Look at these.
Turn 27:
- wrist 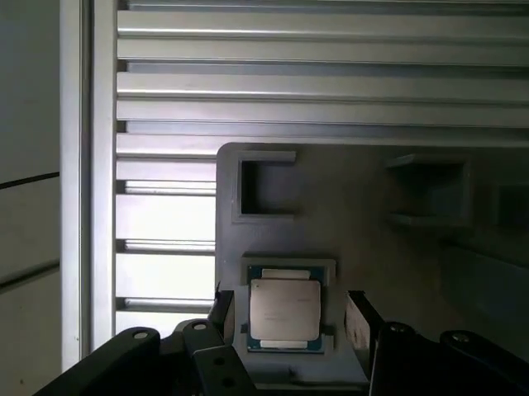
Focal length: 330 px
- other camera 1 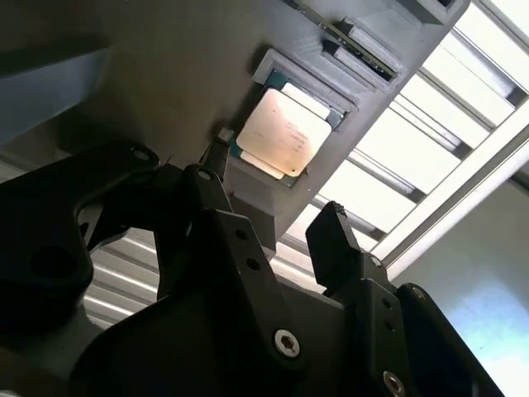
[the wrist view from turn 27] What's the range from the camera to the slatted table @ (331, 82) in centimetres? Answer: 21.2 cm
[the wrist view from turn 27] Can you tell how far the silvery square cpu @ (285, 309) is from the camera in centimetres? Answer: 19.6 cm
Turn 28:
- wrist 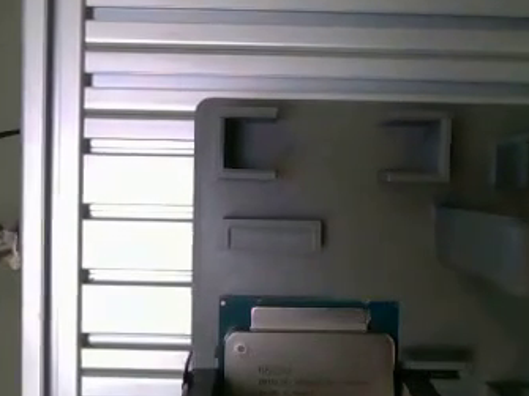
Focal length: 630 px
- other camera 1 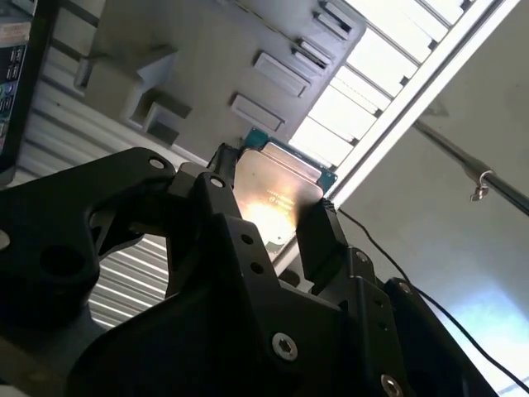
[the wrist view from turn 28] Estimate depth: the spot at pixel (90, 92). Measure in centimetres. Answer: 37.5 cm
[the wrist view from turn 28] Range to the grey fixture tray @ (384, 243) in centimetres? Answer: 37.3 cm
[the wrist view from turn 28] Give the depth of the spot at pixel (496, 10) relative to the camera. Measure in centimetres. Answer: 37.5 cm
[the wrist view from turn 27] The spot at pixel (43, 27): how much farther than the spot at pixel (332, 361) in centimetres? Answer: 82.4 cm
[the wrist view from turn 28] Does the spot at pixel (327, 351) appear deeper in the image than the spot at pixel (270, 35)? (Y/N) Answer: N
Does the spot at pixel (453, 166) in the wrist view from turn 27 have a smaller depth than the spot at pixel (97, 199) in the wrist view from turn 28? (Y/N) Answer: Y
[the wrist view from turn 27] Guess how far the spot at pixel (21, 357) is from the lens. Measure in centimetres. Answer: 112.2 cm
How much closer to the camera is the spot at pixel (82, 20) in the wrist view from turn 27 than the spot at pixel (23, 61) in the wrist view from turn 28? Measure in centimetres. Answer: 16.0 cm
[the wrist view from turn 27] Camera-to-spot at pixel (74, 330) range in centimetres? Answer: 21.8 cm
